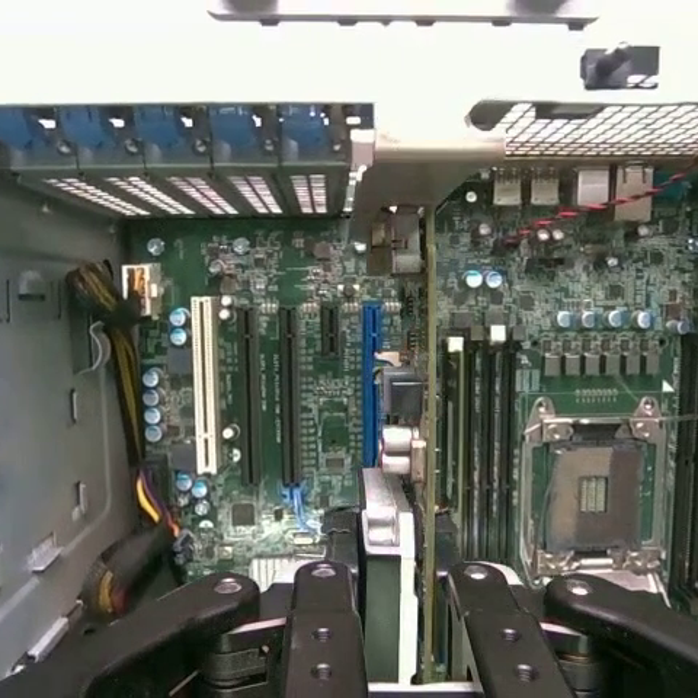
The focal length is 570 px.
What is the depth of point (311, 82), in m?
0.13
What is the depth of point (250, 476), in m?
0.29
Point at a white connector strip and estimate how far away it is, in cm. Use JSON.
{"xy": [202, 384], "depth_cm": 27.3}
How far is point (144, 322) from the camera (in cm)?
28.2
